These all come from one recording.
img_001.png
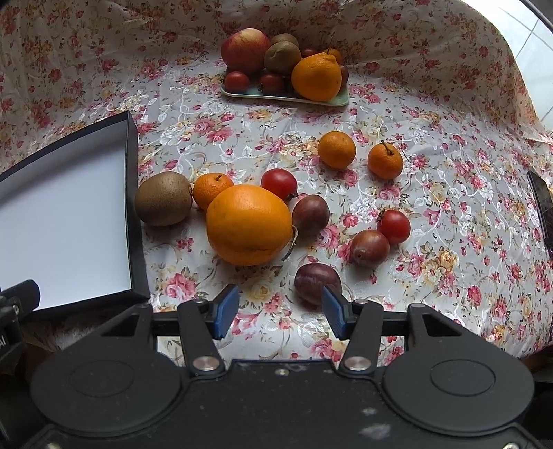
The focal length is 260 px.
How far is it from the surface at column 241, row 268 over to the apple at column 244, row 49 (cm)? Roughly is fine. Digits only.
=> 29
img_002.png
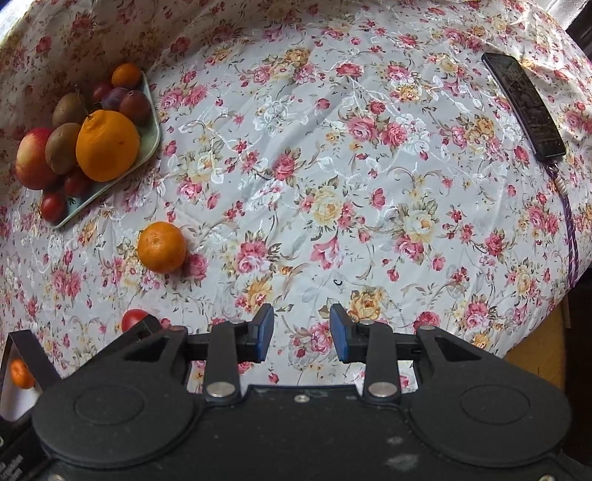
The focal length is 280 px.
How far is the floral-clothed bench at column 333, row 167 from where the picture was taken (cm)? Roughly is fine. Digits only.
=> 23
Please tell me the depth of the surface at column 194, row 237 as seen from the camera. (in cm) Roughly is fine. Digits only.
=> 23
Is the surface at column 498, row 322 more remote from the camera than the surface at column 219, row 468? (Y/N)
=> Y
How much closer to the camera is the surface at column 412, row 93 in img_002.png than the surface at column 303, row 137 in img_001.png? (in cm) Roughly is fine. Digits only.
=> 6
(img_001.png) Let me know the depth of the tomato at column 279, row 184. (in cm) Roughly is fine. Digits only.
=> 24
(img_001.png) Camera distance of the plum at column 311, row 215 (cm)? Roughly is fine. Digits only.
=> 22
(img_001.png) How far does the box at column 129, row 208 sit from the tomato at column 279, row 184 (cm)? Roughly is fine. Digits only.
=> 14
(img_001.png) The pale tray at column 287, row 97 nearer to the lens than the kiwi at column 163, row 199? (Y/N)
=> N
